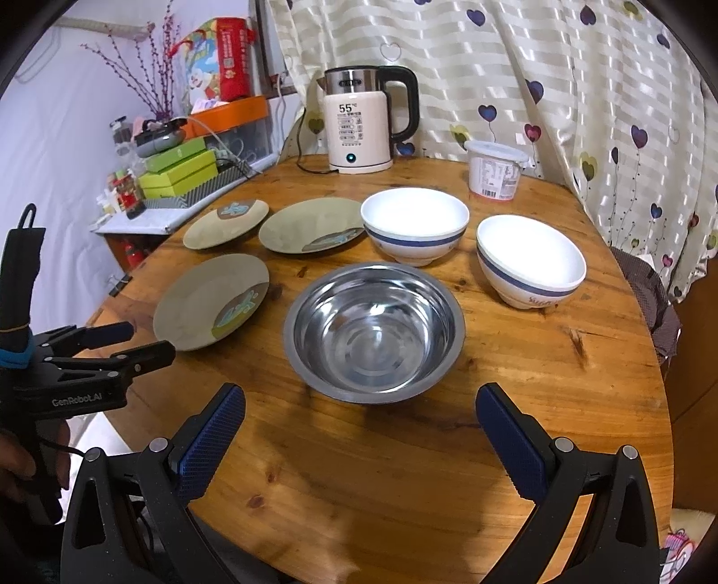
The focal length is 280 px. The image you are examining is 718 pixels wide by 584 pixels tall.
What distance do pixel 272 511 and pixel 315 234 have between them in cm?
30.6

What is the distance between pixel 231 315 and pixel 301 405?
0.406 ft

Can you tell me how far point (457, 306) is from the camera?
0.20m

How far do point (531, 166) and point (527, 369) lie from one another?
627 mm

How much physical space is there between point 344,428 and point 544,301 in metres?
0.19

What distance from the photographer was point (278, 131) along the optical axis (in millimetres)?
752

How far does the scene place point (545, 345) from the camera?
8.09 inches

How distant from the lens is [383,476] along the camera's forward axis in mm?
151

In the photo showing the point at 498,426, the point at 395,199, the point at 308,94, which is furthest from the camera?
the point at 308,94

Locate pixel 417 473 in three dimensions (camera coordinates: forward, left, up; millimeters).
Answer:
(150, -38, -107)

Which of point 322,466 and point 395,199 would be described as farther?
point 395,199

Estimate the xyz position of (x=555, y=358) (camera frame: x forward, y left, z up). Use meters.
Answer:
(0.194, -0.172, -0.047)

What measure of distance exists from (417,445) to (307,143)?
32.54 inches

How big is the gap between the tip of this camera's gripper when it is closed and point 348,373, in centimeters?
7.6

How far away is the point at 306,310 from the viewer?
21.3 centimetres

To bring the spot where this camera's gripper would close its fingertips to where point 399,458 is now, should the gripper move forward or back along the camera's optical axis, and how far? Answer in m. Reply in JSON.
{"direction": "forward", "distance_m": 0.029}

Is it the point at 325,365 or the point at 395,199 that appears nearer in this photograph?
the point at 325,365

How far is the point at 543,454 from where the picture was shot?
0.06 meters

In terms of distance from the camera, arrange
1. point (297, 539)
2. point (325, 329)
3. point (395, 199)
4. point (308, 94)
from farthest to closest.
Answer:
point (308, 94) → point (395, 199) → point (325, 329) → point (297, 539)

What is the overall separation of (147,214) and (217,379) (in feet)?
2.27

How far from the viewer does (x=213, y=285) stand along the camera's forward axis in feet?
0.98

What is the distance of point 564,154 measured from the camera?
407mm

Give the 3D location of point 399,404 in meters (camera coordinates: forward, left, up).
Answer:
(0.186, -0.029, -0.071)

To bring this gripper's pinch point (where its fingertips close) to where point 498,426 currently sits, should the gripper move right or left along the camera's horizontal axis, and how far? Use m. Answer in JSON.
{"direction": "right", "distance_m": 0.048}

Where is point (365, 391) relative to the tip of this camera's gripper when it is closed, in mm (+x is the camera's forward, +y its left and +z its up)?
(59, -4, -24)

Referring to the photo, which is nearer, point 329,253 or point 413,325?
point 413,325

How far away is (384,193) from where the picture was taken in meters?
0.30
